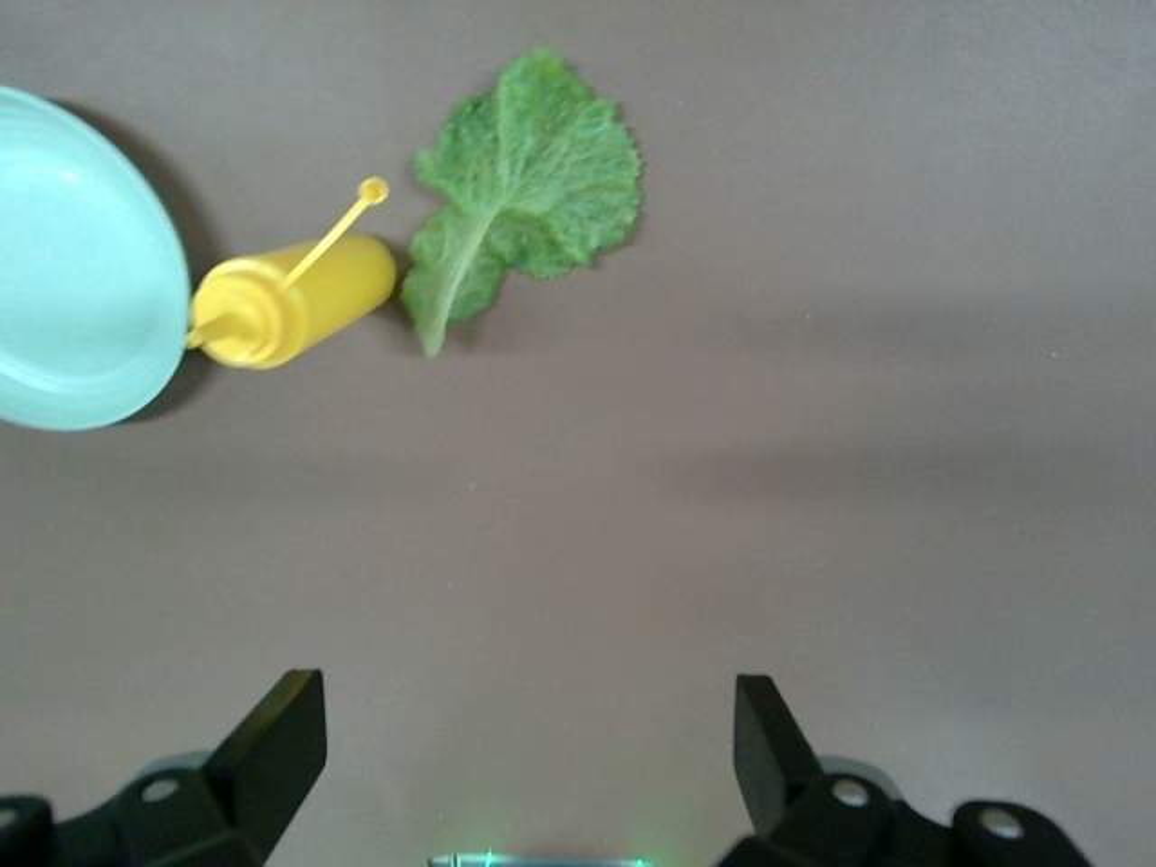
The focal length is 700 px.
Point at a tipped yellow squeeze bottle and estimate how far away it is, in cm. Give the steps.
Pixel: (297, 304)
Endpoints: (279, 250), (328, 336)
Size in pixels = sqrt((328 - 279)^2 + (336 - 250)^2) = 99 px
True size ≈ 4.4 cm
Distance from the camera = focal length * true size / size in pixels = 700 * 4.4 / 99 = 31.1 cm
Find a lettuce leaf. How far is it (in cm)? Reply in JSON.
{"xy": [524, 190], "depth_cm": 38.8}
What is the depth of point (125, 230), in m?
0.42
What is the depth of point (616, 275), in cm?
42.5
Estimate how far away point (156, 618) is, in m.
0.53
